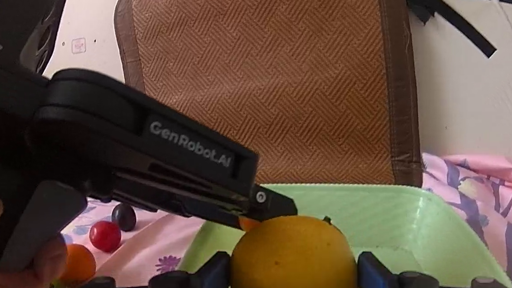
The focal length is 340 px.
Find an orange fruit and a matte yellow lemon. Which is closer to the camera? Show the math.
Orange fruit: at (81, 262), depth ≈ 21.1 cm
Matte yellow lemon: at (293, 279), depth ≈ 11.8 cm
Comparison: 11.8 < 21.1
Answer: matte yellow lemon
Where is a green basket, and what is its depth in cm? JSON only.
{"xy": [409, 227], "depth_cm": 26.3}
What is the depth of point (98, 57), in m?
0.435
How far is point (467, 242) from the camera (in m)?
0.190
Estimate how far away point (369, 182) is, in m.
0.386
